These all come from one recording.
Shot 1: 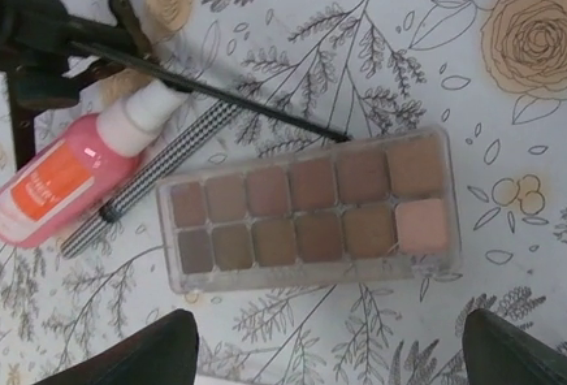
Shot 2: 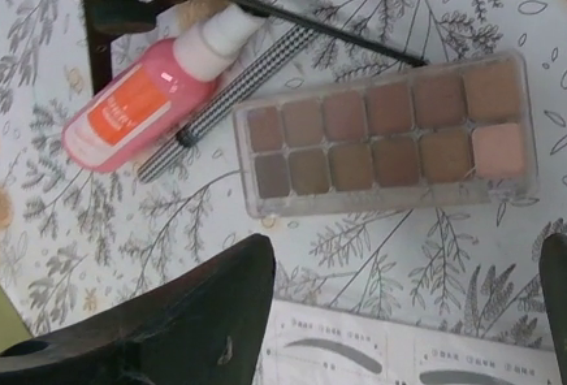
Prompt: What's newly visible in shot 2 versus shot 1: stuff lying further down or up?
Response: down

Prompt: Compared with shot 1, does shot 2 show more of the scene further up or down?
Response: down

